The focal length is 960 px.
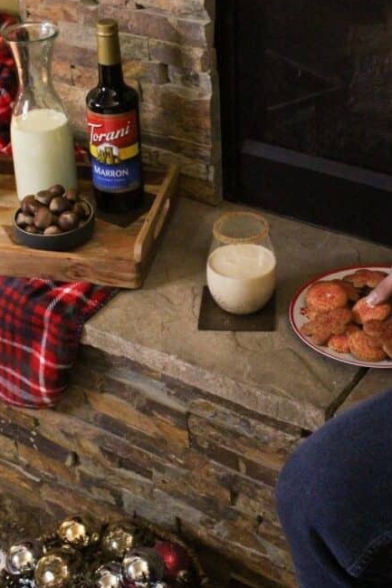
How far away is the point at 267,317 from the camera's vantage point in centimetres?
138

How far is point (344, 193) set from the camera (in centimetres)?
155

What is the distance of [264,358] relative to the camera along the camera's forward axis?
1303mm

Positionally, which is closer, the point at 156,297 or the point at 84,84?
the point at 156,297

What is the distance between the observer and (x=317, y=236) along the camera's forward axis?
1578mm

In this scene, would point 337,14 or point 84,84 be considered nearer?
point 337,14

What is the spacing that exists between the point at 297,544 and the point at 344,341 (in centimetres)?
32

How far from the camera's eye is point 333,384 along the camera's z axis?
1252mm

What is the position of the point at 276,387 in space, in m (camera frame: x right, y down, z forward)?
(0.10, 0.12, 1.25)

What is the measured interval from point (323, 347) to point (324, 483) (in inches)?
11.7

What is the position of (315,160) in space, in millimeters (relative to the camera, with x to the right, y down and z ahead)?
(197, -220, 1565)

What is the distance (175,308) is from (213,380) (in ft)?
0.54

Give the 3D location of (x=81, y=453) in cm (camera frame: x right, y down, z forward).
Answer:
(-19, 26, 159)

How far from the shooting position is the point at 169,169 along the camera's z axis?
1.64 metres

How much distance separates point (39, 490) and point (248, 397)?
0.62 meters

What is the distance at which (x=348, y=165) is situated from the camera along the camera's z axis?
1.54 metres

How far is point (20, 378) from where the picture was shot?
1.47 m

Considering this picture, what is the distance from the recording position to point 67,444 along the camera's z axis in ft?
5.25

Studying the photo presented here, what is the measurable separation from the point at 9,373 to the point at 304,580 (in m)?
0.60

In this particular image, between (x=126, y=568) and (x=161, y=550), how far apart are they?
74 mm
